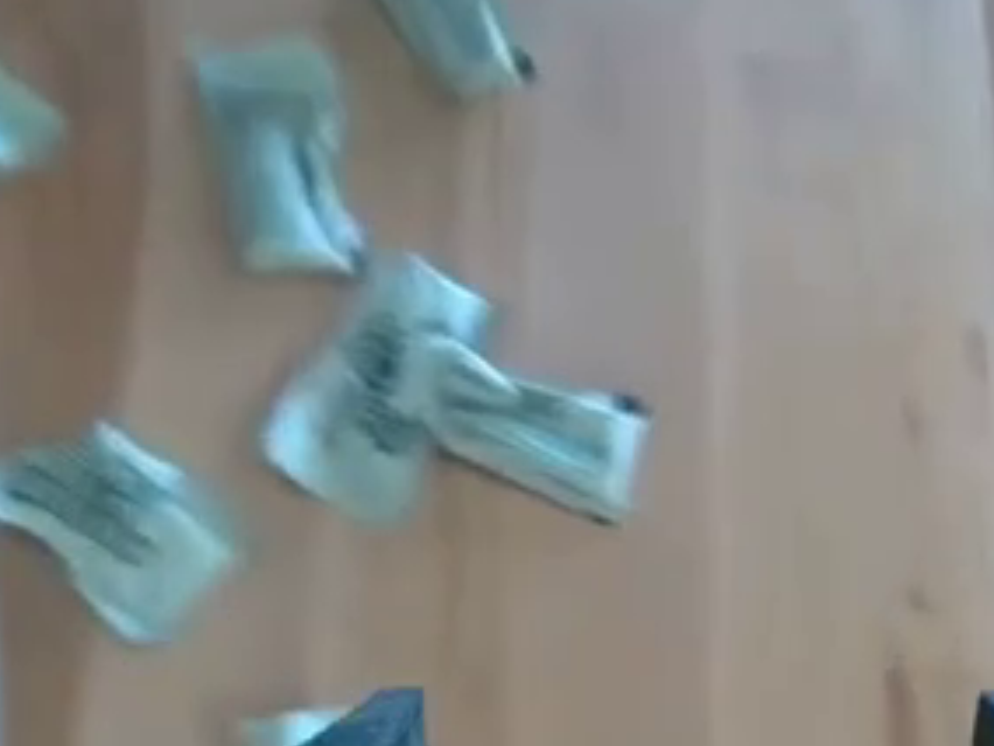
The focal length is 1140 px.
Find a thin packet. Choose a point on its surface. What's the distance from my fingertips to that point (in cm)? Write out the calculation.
Where the fingertips would meet: at (718, 734), depth ≈ 10.9 cm
Thin packet: at (267, 85), depth ≈ 27.1 cm
Forward = object depth − fingertip depth = 27.1 − 10.9 = 16.2 cm
Right of the fingertips ≈ -9.2 cm
Down from the fingertips ≈ -12.7 cm
Distance = √(forward² + right² + down²) = √(16.2² + (-9.2)² + (-12.7)²) = 22.5 cm
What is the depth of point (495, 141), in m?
0.284
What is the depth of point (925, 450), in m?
0.292
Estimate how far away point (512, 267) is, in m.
0.276
